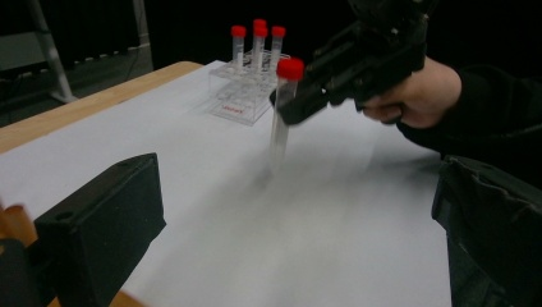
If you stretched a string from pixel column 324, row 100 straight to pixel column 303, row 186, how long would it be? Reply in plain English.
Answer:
Pixel column 324, row 100 and pixel column 303, row 186 are 13.9 centimetres apart.
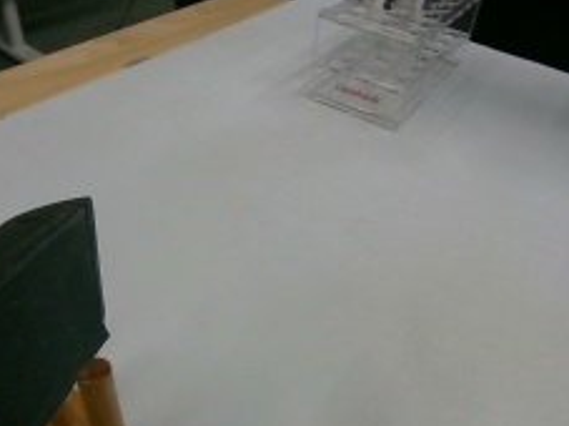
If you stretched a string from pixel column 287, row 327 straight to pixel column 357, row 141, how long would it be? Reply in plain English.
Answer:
Pixel column 287, row 327 and pixel column 357, row 141 are 17.8 centimetres apart.
